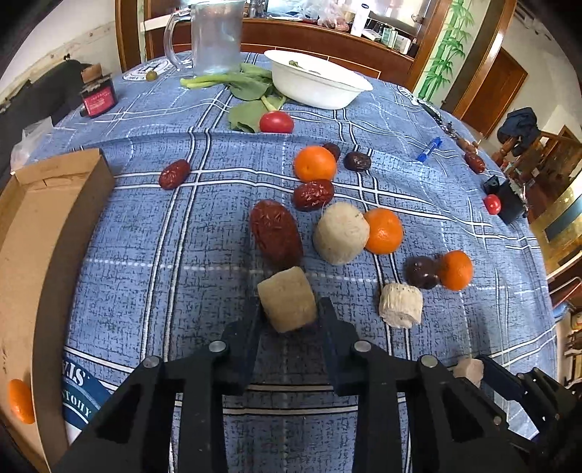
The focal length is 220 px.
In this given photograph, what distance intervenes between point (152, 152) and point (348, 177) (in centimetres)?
19.1

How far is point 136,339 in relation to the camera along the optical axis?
0.103m

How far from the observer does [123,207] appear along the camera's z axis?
144 mm

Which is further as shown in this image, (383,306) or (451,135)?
(451,135)

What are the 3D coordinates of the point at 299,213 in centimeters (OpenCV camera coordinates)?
(0.7, -2.3, 16.5)

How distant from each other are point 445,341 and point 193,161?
10.23 inches

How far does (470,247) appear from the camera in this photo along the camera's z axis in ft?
0.591

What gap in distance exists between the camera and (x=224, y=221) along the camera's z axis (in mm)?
150

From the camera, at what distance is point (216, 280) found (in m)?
0.130

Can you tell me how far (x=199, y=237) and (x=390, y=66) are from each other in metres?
0.902

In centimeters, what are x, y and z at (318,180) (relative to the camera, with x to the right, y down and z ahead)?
(2.1, -4.8, 16.0)

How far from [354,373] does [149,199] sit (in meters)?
0.180

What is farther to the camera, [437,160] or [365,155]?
[437,160]

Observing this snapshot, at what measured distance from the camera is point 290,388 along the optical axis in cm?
10.6

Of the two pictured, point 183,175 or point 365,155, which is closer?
point 183,175

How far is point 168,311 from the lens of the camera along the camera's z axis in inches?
4.56

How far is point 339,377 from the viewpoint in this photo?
0.067 meters
